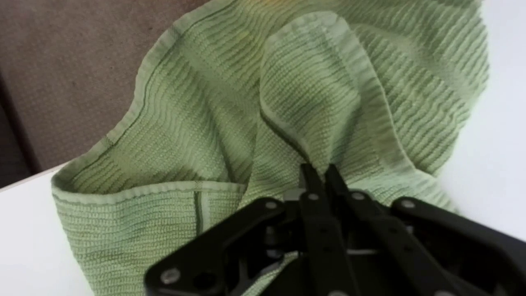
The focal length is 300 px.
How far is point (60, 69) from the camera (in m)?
1.042
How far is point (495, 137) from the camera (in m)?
0.186
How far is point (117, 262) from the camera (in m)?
0.177
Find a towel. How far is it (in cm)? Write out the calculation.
Pixel: (197, 123)
Endpoints: (51, 180), (489, 67)
Size in the image = √((489 - 51)² + (180 - 67)²) = 452 px
Actual size ≈ 25.4 cm
Distance = focal length · actual size / size in the image = 300 · 25.4 / 452 = 16.9 cm
